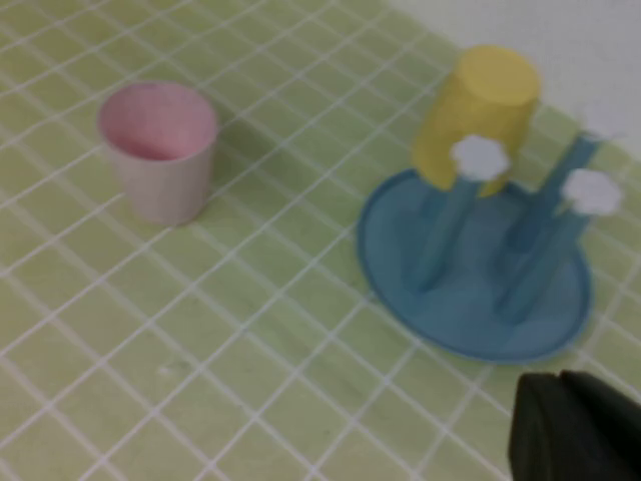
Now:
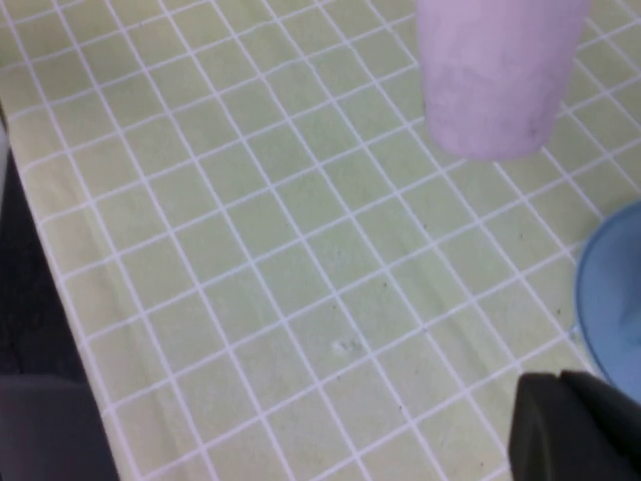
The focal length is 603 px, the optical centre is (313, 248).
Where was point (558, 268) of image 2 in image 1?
[342, 247]
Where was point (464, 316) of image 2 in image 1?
[275, 308]
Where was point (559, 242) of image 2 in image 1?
[337, 225]
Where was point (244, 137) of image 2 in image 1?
[15, 198]
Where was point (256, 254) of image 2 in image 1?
[56, 306]
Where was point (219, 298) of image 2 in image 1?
[26, 359]
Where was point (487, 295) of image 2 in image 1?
[290, 284]
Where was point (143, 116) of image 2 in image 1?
out of view
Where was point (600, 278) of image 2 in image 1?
[377, 246]
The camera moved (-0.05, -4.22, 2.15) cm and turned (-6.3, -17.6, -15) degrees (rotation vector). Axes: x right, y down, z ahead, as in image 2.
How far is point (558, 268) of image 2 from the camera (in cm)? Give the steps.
Same point in image 1: (342, 247)
Lens distortion: small
Corrected for the turn = (342, 247) rotated by (6.3, 17.6, 15) degrees = (544, 212)
Shift in y = 212 - 268 = -56 px
Pixels from centre = 212 - 248 = -36 px
Depth = (focal length × move down - pixels from centre × move ahead) / shift = (603 × (-4.22) - (-36) × 2.15) / (-56) = (-2544.66 - (-77.4)) / (-56) = -2467.26 / (-56) = 44.1 cm
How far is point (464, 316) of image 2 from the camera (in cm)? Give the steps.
Same point in image 1: (275, 308)
Lens distortion: small
Corrected for the turn = (275, 308) rotated by (6.3, 17.6, 15) degrees = (455, 255)
Shift in y = 255 - 316 = -61 px
Pixels from centre = 255 - 248 = 7 px
Depth = (focal length × move down - pixels from centre × move ahead) / shift = (603 × (-4.22) - 7 × 2.15) / (-61) = (-2544.66 - 15.05) / (-61) = -2559.71 / (-61) = 42.0 cm
